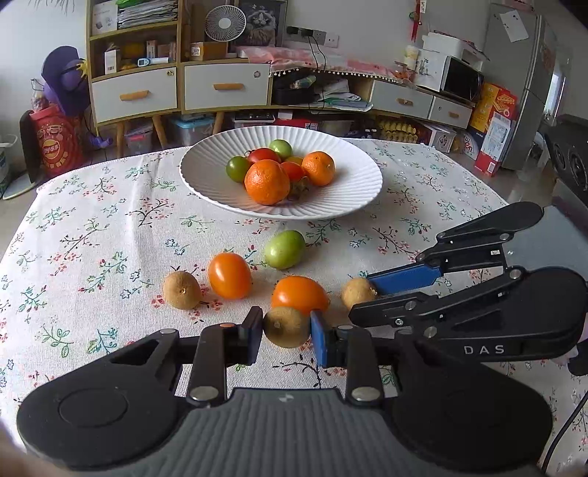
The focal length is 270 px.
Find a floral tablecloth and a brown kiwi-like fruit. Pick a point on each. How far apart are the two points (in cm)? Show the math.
Floral tablecloth: at (92, 239), depth ~ 21.6 cm
Brown kiwi-like fruit: at (286, 327), depth ~ 14.7 cm
Offset in the image plane ~ 19.4 cm
Depth offset = 21.6 - 14.7 = 6.9 cm
Straight-line distance = sqrt(offset in the image plane**2 + depth offset**2) = sqrt(19.4**2 + 6.9**2) = 20.6 cm
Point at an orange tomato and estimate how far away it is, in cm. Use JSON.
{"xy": [299, 294], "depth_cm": 17.1}
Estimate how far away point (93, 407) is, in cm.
4.3
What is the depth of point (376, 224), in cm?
27.6
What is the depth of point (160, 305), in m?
0.180
